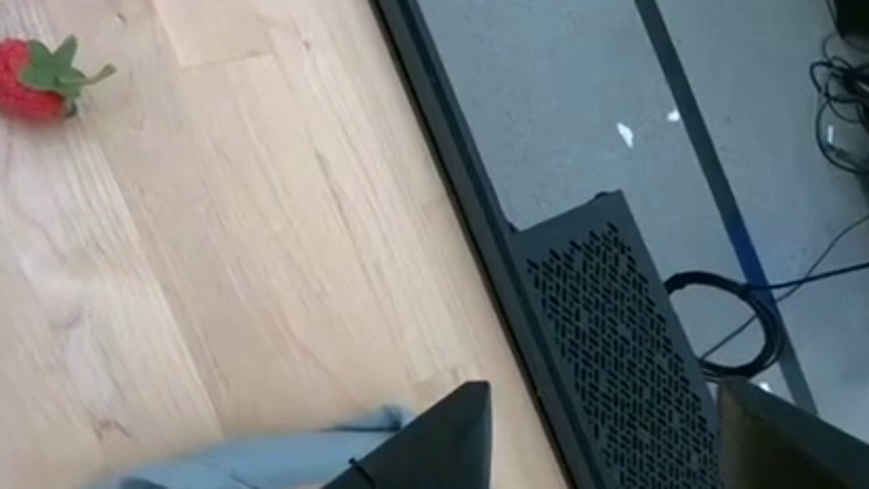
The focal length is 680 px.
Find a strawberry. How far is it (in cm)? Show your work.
Position in the image: (26, 80)
Edges: (6, 115), (72, 36)
Span in pixels = √((72 − 6)² + (115 − 36)²) = 103 px
Physical span ≈ 4.5 cm
Depth = focal length × physical span ÷ span in pixels = 680 × 4.5 ÷ 103 = 29.7 cm
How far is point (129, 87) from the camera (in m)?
0.327
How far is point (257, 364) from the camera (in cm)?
33.6
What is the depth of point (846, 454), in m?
0.077
